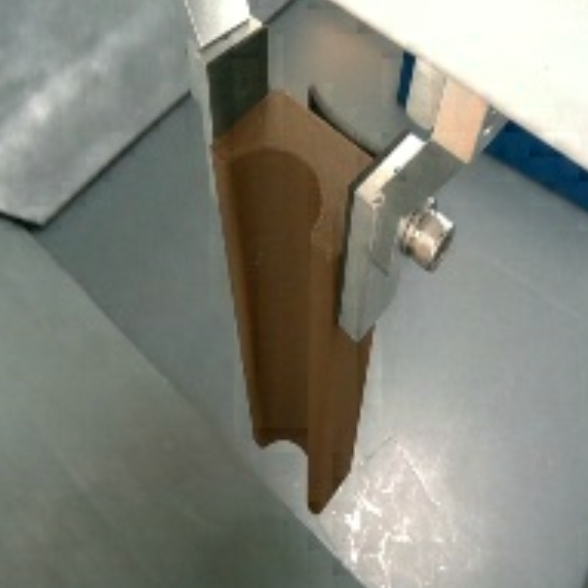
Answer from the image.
Operator: What's the depth of the spot at (x=149, y=315) in this frame? No need to be exact. Don't use digits.
Robot: forty-two centimetres
Operator: Am I right that the spot at (x=146, y=244) is closer to the camera than the spot at (x=487, y=463), or not?
Robot: nope
Operator: What's the camera depth reading for the spot at (x=392, y=463)? No need to be exact. Don't use digits.
Robot: thirty-five centimetres
